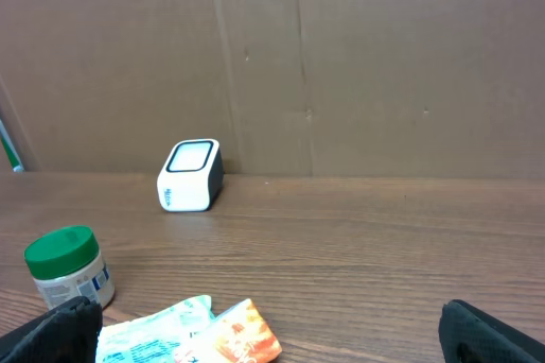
Query: The orange packet doesn't move. Which way, right or left, does the jar need to travel in the image to reach it?
Result: Right.
Query: Does a forward move of 0.3m leave the gripper's fingertips short of the jar? (yes/no)
Result: No.
Query: Moving 0.3m along the pointing direction, do the gripper's fingertips undershoot the orange packet? (yes/no)
Result: No.
Query: Which direction on screen, down or up, brings the jar to the orange packet?
Result: Down.
